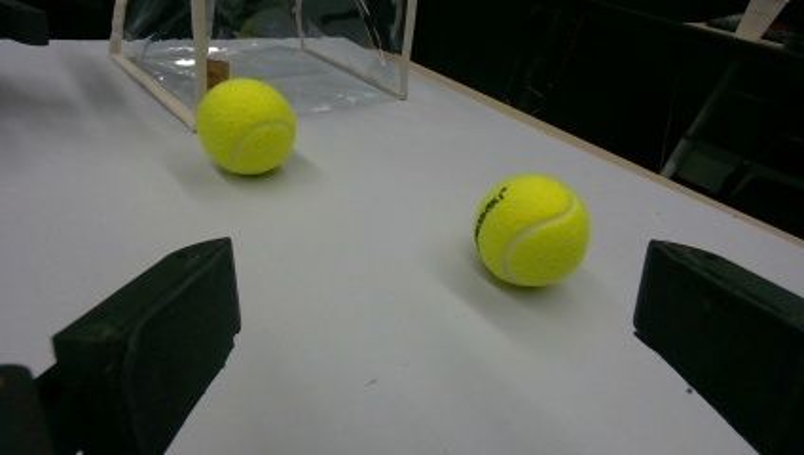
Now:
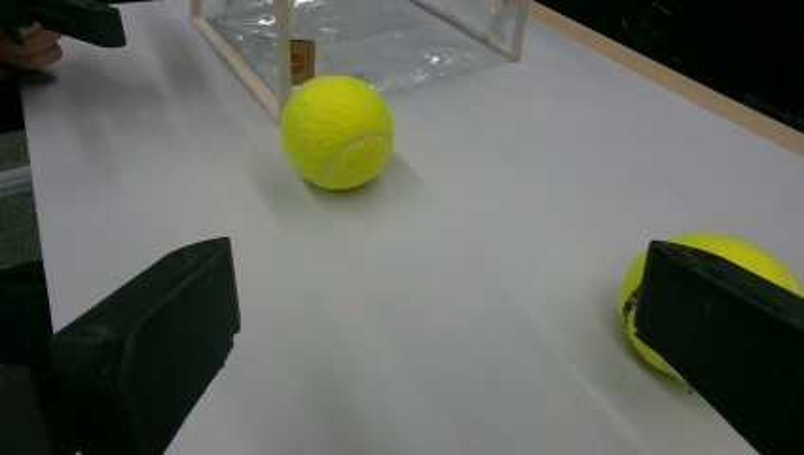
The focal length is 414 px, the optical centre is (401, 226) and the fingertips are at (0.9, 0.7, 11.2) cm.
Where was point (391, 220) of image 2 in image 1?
[294, 197]
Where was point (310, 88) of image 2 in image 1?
[222, 86]
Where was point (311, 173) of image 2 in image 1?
[224, 154]
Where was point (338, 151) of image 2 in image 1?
[247, 132]
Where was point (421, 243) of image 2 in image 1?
[320, 212]
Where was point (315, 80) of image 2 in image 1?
[228, 82]
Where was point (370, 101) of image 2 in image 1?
[275, 97]
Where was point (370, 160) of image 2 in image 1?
[275, 144]
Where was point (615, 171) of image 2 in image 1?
[479, 170]
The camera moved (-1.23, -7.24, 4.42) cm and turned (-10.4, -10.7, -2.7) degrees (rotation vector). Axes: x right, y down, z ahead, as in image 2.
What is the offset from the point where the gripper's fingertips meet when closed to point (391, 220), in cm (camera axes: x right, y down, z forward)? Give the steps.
Same point in image 1: (294, 197)
Lens distortion: small
Corrected for the turn = (294, 197) rotated by (10.4, 10.7, 2.7) degrees = (375, 118)
Disparity in y = 118 - 220 = -102 px
Pixels from centre = 118 - 226 = -108 px
Depth = (focal length * move down - pixels from centre * move ahead) / disparity = (414 * (-7.24) - (-108) * 4.42) / (-102) = (-2997.36 - (-477.36)) / (-102) = -2520 / (-102) = 24.7 cm
Right of the camera = (x - centre x) * depth / focal length = (391 - 401) * 24.7 / 414 = -0.6 cm
Down from the camera = (y - centre y) * depth / focal length = (220 - 226) * 24.7 / 414 = -0.4 cm
Offset = (right, down, depth) - fingertips = (-0.6, -0.4, 24.7) - (0.9, 0.7, 11.2) = (-1.5, -1.1, 13.5) cm
Between the fingers? no
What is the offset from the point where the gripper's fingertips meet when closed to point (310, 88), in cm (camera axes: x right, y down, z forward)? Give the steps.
Same point in image 1: (222, 86)
Lens distortion: small
Corrected for the turn = (222, 86) rotated by (10.4, 10.7, 2.7) degrees = (306, 1)
Disparity in y = 1 - 88 = -87 px
Pixels from centre = 1 - 226 = -225 px
Depth = (focal length * move down - pixels from centre * move ahead) / disparity = (414 * (-7.24) - (-225) * 4.42) / (-87) = (-2997.36 - (-994.5)) / (-87) = -2002.86 / (-87) = 23.0 cm
Right of the camera = (x - centre x) * depth / focal length = (310 - 401) * 23.0 / 414 = -5.1 cm
Down from the camera = (y - centre y) * depth / focal length = (88 - 226) * 23.0 / 414 = -7.7 cm
Offset = (right, down, depth) - fingertips = (-5.1, -7.7, 23.0) - (0.9, 0.7, 11.2) = (-6.0, -8.4, 11.8) cm
Between the fingers? no
